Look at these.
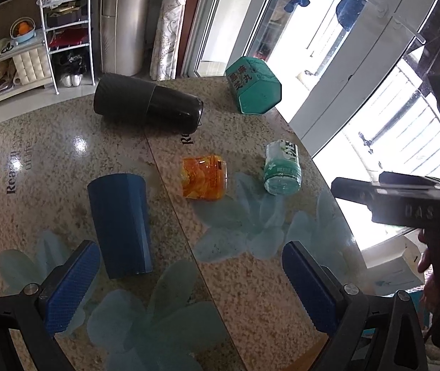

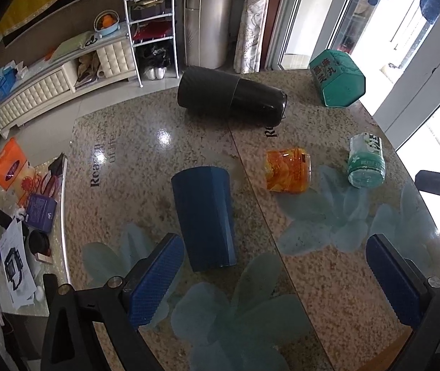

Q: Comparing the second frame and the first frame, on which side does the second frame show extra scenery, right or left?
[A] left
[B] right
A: [A]
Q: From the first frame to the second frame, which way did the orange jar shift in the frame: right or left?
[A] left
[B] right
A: [B]
